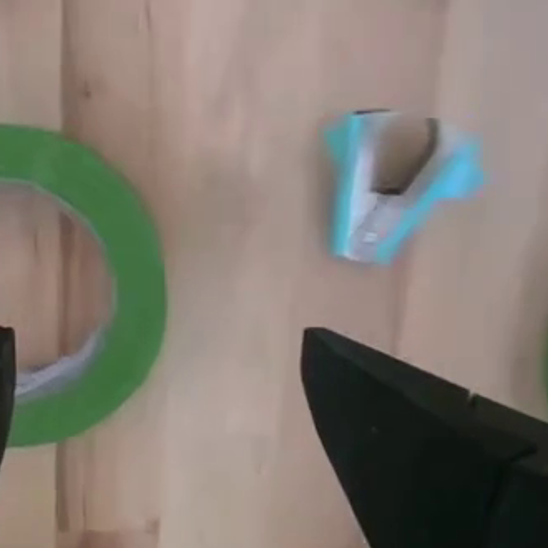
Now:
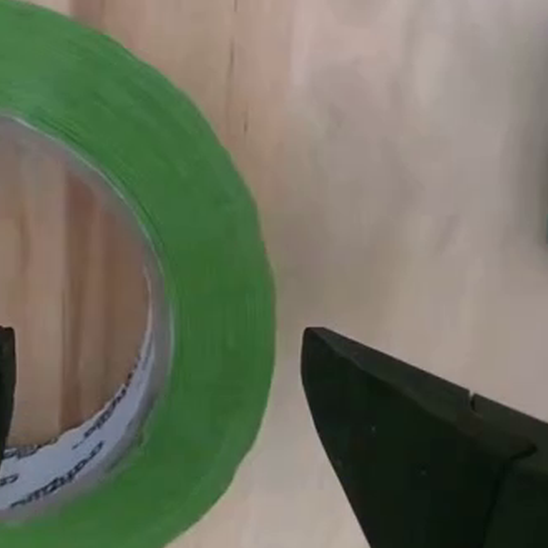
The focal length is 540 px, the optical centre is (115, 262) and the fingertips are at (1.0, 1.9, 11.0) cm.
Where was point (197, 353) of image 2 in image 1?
[126, 311]
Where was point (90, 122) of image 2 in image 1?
[72, 187]
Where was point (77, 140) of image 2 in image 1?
[65, 196]
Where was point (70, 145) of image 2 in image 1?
[62, 198]
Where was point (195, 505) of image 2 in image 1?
[126, 393]
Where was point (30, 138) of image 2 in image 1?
[40, 194]
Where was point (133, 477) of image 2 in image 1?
[95, 378]
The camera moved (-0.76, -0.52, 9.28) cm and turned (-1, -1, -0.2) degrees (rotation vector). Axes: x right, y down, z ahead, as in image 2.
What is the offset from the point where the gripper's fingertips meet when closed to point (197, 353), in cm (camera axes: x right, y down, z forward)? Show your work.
In image 1: (126, 311)
Lens distortion: small
Corrected for the turn = (126, 311) rotated by (1, 1, 0.2) degrees = (135, 302)
Disparity in x = 135 - 197 = -62 px
Pixels from centre = 135 - 115 = 20 px
Depth = (focal length * move right - pixels from centre * move ahead) / disparity = (540 * (-0.76) - 20 * 9.28) / (-62) = (-410.4 - 185.6) / (-62) = -596 / (-62) = 9.6 cm
Right of the camera = (x - centre x) * depth / focal length = (197 - 115) * 9.6 / 540 = 1.5 cm
Down from the camera = (y - centre y) * depth / focal length = (353 - 262) * 9.6 / 540 = 1.6 cm
From the fingertips = (right, down, depth) - fingertips = (1.5, 1.6, 9.6) - (1.0, 1.9, 11.0) = (0.5, -0.3, -1.4) cm
If I closed now, would that point be between the fingertips? yes
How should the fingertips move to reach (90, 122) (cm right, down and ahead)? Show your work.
In image 1: (72, 187)
Lens distortion: small
Corrected for the turn = (72, 187) rotated by (1, 1, 0.2) degrees = (82, 177)
Disparity in y = 177 - 122 = 55 px
Pixels from centre = 177 - 262 = -85 px
Depth = (focal length * move down - pixels from centre * move ahead) / disparity = (540 * (-0.52) - (-85) * 9.28) / 55 = (-280.8 - (-788.8)) / 55 = 508 / 55 = 9.2 cm
Right of the camera = (x - centre x) * depth / focal length = (90 - 115) * 9.2 / 540 = -0.4 cm
Down from the camera = (y - centre y) * depth / focal length = (122 - 262) * 9.2 / 540 = -2.4 cm
From the fingertips = (right, down, depth) - fingertips = (-0.4, -2.4, 9.2) - (1.0, 1.9, 11.0) = (-1.4, -4.3, -1.8) cm
If I closed now, would that point be between the fingertips? no
